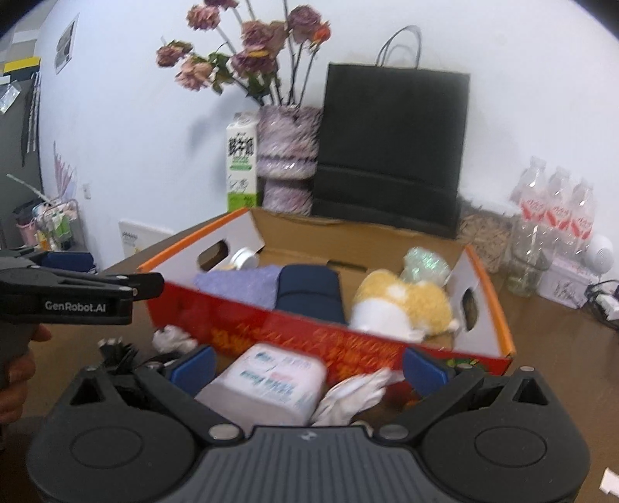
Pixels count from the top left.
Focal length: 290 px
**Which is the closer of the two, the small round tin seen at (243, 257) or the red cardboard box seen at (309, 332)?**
red cardboard box

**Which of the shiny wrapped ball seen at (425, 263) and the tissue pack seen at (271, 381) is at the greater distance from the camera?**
shiny wrapped ball

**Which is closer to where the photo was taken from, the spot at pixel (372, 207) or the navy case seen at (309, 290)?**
navy case seen at (309, 290)

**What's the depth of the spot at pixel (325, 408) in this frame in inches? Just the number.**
6.5

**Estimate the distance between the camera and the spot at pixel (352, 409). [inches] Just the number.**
6.5

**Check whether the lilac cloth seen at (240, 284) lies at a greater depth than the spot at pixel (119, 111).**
no

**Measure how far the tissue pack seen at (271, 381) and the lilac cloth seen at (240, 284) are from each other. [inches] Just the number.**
6.4

